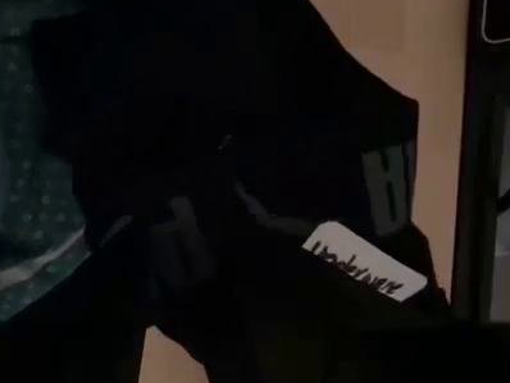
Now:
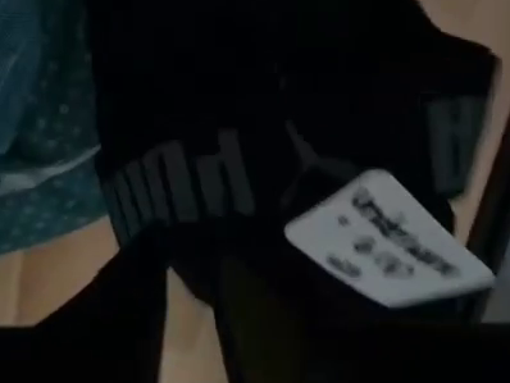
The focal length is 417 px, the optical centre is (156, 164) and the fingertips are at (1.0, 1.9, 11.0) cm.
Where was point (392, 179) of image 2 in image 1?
[344, 228]
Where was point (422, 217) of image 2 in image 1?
[372, 253]
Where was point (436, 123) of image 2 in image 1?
[366, 173]
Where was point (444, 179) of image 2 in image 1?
[383, 224]
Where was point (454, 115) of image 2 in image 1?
[384, 165]
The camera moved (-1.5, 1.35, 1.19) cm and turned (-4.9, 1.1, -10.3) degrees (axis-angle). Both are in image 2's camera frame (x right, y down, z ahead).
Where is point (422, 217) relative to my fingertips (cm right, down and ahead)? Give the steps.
Same point in image 1: (372, 253)
Lens distortion: small
Without the rotation = (372, 253) rotated by (4.9, -1.1, 10.3) degrees = (343, 251)
Parallax in x = 343 - 422 = -79 px
Pixels from centre = 343 - 156 = 187 px
Depth = (focal length * move right - pixels from centre * move ahead) / parallax = (417 * (-1.5) - 187 * 1.19) / (-79) = (-625.5 - 222.53) / (-79) = -848.03 / (-79) = 10.7 cm
Right of the camera = (x - centre x) * depth / focal length = (422 - 156) * 10.7 / 417 = 6.8 cm
Down from the camera = (y - centre y) * depth / focal length = (217 - 164) * 10.7 / 417 = 1.4 cm
Offset = (right, down, depth) - fingertips = (6.8, 1.4, 10.7) - (1.0, 1.9, 11.0) = (5.8, -0.5, -0.3) cm
Between the fingers? no
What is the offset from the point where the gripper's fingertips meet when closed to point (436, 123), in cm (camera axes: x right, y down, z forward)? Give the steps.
Same point in image 1: (366, 173)
Lens distortion: small
Without the rotation = (366, 173) rotated by (4.9, -1.1, 10.3) degrees = (354, 174)
Parallax in x = 354 - 436 = -82 px
Pixels from centre = 354 - 156 = 198 px
Depth = (focal length * move right - pixels from centre * move ahead) / parallax = (417 * (-1.5) - 198 * 1.19) / (-82) = (-625.5 - 235.62) / (-82) = -861.12 / (-82) = 10.5 cm
Right of the camera = (x - centre x) * depth / focal length = (436 - 156) * 10.5 / 417 = 7.1 cm
Down from the camera = (y - centre y) * depth / focal length = (123 - 164) * 10.5 / 417 = -1.0 cm
Offset = (right, down, depth) - fingertips = (7.1, -1.0, 10.5) - (1.0, 1.9, 11.0) = (6.1, -2.9, -0.5) cm
Between the fingers? no
